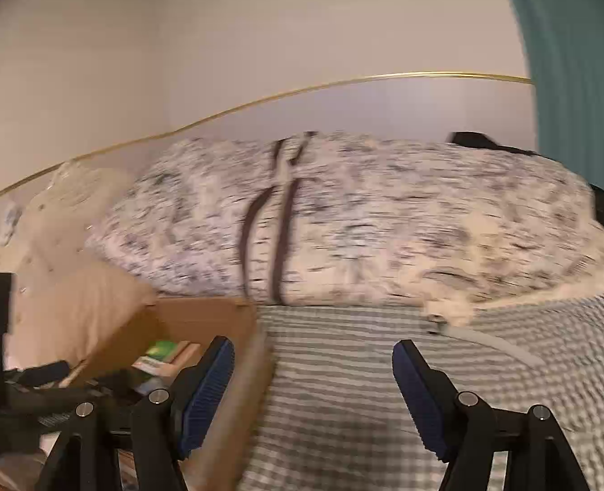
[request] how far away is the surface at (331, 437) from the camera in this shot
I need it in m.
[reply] 0.291 metres
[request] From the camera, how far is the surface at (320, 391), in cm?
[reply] 37.0 centimetres
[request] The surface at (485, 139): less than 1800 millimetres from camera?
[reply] Yes
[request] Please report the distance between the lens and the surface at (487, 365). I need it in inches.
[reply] 12.9 inches
